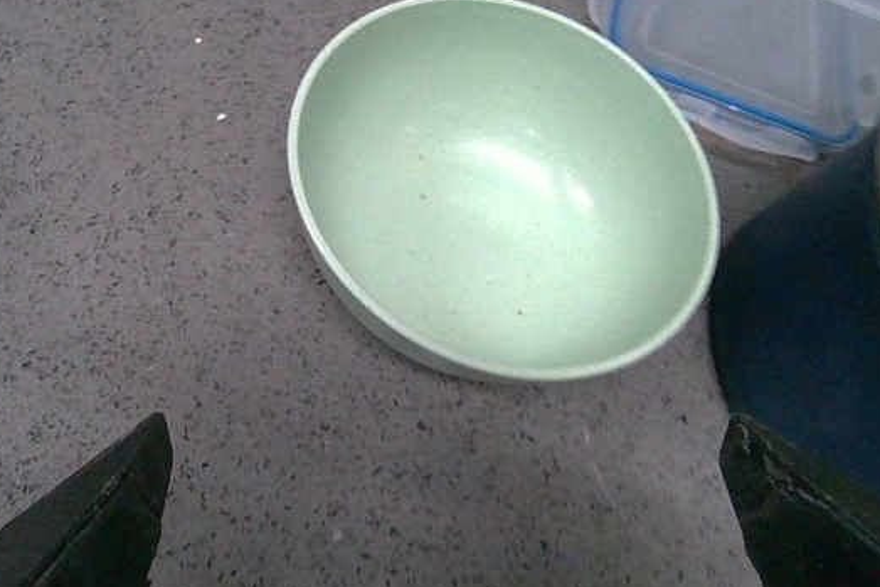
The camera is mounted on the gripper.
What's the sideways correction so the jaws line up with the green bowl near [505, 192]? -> Right 0.04 m.
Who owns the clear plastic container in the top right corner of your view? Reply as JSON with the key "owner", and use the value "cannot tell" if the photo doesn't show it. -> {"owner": "cannot tell"}
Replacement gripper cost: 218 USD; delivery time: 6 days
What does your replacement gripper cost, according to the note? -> 218 USD
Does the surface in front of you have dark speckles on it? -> Yes, the surface is covered in dark speckles.
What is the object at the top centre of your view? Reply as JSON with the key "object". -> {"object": "bowl"}
